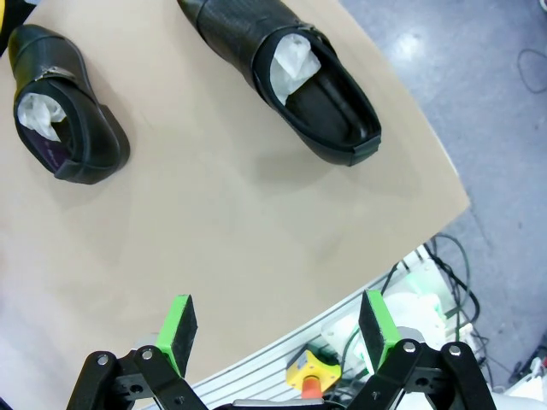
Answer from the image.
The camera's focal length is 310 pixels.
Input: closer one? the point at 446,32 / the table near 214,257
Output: the table near 214,257
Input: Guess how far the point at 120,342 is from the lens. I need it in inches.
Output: 16.3 in
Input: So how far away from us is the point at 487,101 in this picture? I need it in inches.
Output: 43.2 in
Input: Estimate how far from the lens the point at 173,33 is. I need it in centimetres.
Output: 29.7 cm
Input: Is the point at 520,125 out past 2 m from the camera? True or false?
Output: false
